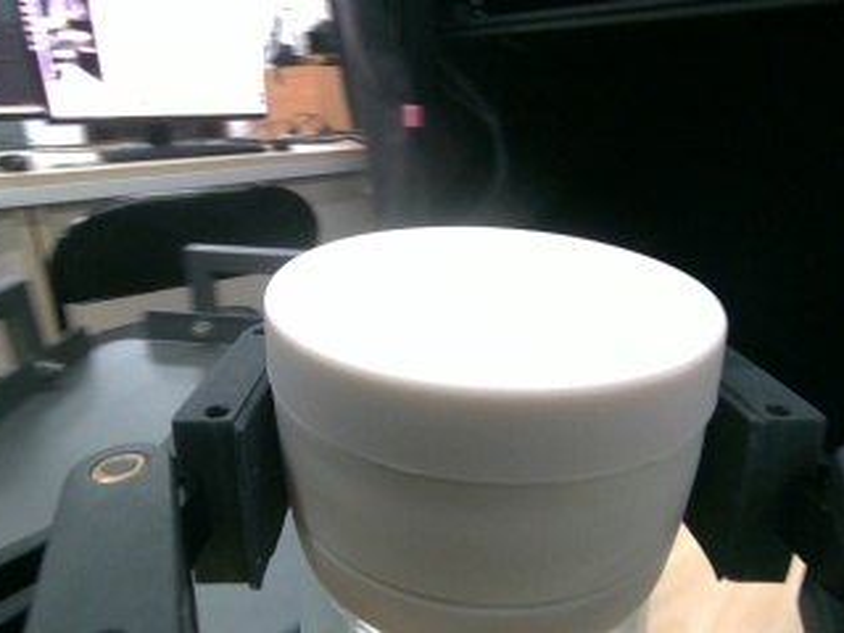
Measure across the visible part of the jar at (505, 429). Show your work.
True span ≈ 5.2 cm
Edge pixels: (278, 429), (705, 429)
Span in the image = 705 − 278 = 427 px
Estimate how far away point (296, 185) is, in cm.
157.2
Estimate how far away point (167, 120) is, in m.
1.50
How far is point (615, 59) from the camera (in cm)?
114.9
